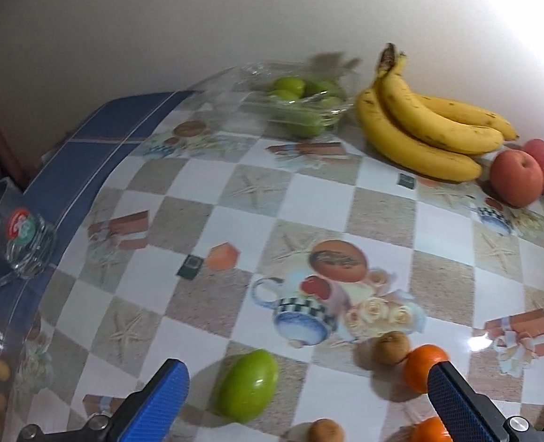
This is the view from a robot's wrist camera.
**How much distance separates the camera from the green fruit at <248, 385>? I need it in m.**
approx. 0.163 m

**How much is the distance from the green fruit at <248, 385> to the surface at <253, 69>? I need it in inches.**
approx. 17.0 in

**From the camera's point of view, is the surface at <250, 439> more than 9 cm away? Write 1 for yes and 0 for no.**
1

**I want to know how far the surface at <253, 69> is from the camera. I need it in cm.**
approx. 41.7 cm

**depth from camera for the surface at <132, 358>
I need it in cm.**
approx. 21.2 cm

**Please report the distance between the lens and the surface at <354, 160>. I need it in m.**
approx. 0.329 m

